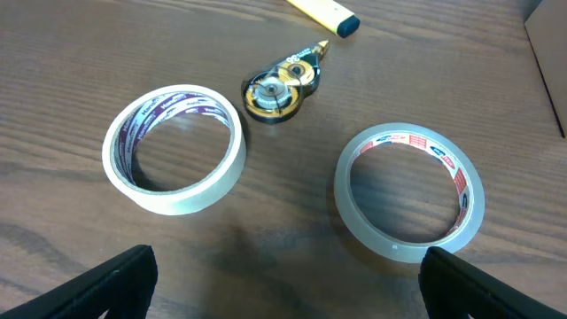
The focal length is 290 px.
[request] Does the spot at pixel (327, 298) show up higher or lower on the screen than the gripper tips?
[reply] The spot at pixel (327, 298) is lower in the photo.
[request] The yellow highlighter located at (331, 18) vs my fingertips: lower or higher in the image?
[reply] The yellow highlighter located at (331, 18) is higher in the image.
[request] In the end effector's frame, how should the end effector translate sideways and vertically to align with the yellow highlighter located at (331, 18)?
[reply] You'd move 4.3cm to the right and 7.3cm up.
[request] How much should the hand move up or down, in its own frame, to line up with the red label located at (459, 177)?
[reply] Move the gripper 2.2cm down.
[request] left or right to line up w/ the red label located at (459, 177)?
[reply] For the red label located at (459, 177), it's right.
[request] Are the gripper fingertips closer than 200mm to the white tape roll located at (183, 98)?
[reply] Yes
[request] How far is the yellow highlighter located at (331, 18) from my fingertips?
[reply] The yellow highlighter located at (331, 18) is 23.8cm away.
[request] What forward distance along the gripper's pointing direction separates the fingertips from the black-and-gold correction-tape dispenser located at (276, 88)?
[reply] 15.1cm more.
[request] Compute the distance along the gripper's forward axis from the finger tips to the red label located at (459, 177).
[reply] Estimated 9.6cm.
